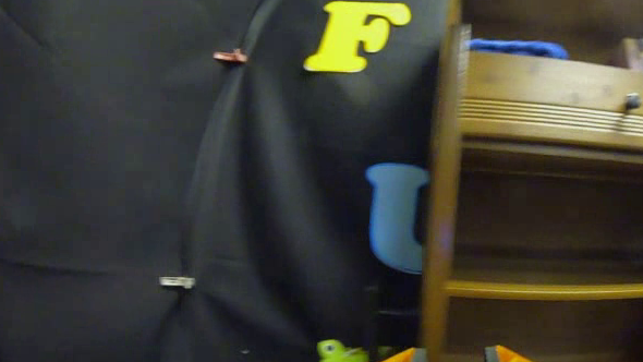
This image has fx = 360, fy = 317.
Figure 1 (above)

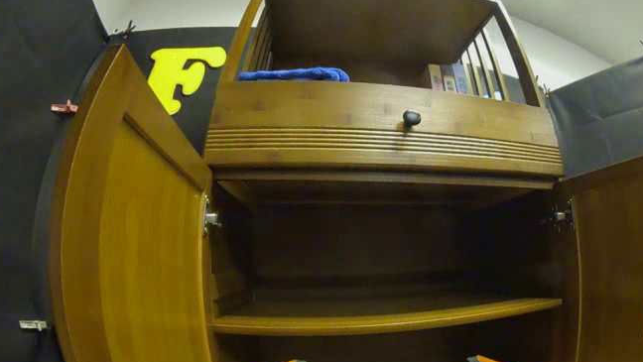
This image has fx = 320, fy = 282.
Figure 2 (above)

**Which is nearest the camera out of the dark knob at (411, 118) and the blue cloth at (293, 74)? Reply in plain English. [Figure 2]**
Checking the dark knob at (411, 118) against the blue cloth at (293, 74), the one with less depth is the dark knob.

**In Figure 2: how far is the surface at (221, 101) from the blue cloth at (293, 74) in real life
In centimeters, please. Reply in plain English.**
The estimated distance from the surface at (221, 101) to the blue cloth at (293, 74) is 13.6 centimeters.

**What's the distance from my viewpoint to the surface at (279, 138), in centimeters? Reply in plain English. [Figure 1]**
In camera coordinates, the surface at (279, 138) has a depth of 98.1 centimeters.

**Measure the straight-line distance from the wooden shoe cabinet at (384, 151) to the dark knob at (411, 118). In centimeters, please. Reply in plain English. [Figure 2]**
The distance of the wooden shoe cabinet at (384, 151) from the dark knob at (411, 118) is about 6.6 centimeters.

